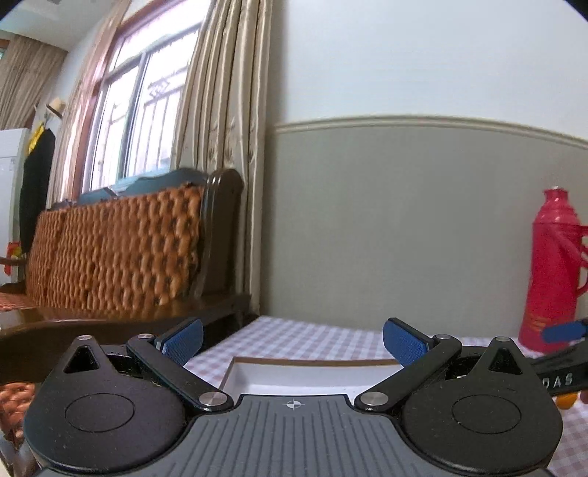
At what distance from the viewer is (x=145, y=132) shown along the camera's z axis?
125.6cm

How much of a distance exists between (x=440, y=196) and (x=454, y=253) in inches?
5.77

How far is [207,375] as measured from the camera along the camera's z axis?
384 millimetres

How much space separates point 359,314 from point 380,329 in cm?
6.8

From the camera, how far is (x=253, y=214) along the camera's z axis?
0.729 m

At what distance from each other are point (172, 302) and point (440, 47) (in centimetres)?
102.3

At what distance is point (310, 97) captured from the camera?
2.418 feet

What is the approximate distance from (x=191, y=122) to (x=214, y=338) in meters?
0.653

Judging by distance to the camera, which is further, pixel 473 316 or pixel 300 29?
pixel 300 29

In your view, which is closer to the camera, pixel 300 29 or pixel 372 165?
pixel 372 165

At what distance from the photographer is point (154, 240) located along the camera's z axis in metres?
0.668

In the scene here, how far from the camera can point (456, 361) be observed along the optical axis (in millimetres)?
80

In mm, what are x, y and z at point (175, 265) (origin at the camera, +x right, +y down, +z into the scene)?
(-286, 30, 623)

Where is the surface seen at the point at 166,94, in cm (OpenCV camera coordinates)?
(-72.1, -90.3, 124.0)

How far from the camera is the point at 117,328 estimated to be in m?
0.323

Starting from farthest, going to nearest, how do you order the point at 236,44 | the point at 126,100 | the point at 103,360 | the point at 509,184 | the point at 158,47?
the point at 126,100 > the point at 158,47 > the point at 236,44 > the point at 509,184 > the point at 103,360

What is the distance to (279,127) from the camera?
75.2 cm

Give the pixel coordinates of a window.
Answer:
(140, 110)
